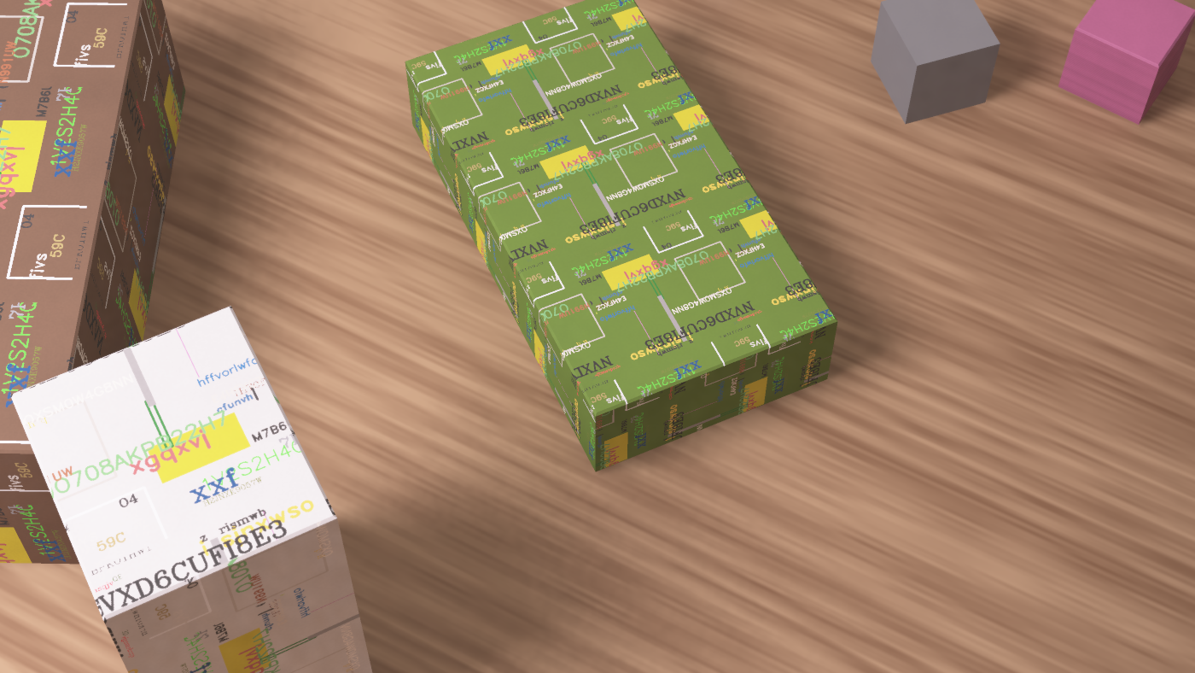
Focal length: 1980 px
From where the picture was taken, the cube at pixel 1126,53 is about seventy-four centimetres away.
The distance from the camera to the box at pixel 618,227 is sixty-nine centimetres.
The block at pixel 934,55 sits seventy-four centimetres from the camera.
Of the two, the spot at 539,535 and the spot at 133,582, the one nearest the camera is the spot at 133,582.
The distance between the lens and the spot at 996,254 is seventy-three centimetres.
In this image, the depth of the spot at 132,323 is roughly sixty-nine centimetres.
The distance from the camera to the spot at 899,408 is sixty-nine centimetres.
Along the camera's viewing axis, the spot at 913,535 is sixty-six centimetres out.
